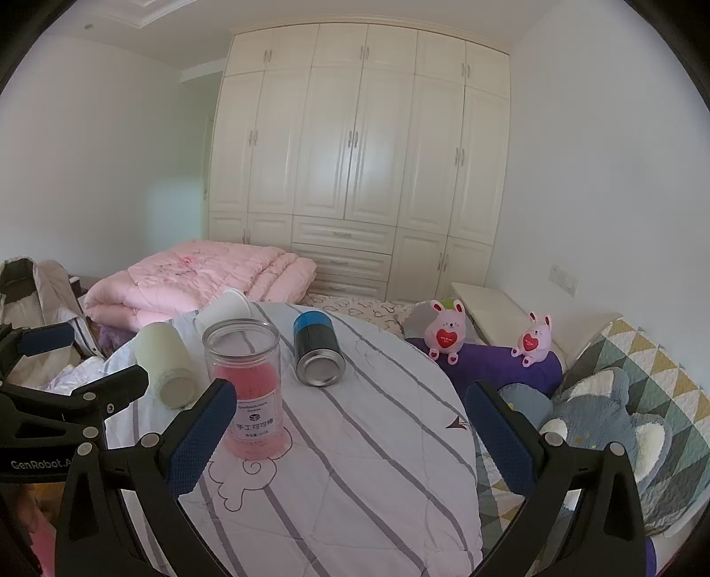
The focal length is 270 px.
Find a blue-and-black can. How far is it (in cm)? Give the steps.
Position in the image: (319, 359)
Opposite edges: (295, 349), (339, 347)
Span in pixels = sqrt((339 - 295)^2 + (349 - 347)^2) = 44 px
True span: about 5.8 cm
Distance = focal length * true span / span in pixels = 270 * 5.8 / 44 = 35.6 cm
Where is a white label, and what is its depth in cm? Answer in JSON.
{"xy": [255, 419], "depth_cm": 21.5}
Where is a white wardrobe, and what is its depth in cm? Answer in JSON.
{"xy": [360, 143], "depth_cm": 176.1}
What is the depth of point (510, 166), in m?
1.606
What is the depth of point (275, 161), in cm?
186.5
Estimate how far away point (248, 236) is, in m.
2.110
